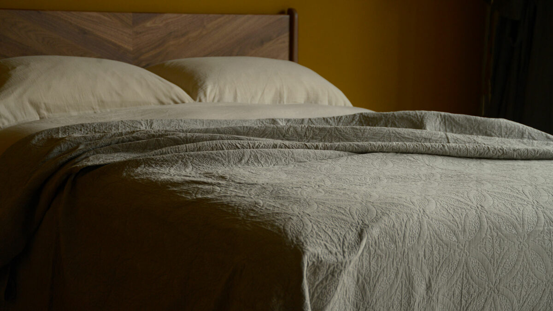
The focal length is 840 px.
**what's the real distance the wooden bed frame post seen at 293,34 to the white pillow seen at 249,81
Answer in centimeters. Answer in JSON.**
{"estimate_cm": 50.2}

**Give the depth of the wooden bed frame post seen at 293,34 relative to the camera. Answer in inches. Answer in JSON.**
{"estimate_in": 118.5}

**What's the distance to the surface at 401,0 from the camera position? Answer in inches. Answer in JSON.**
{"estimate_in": 128.5}

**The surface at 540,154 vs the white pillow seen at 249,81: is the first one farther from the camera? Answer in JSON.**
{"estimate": false}

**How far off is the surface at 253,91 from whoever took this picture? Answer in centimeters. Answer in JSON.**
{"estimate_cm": 257.1}

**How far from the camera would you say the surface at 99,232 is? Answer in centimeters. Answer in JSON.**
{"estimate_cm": 166.0}

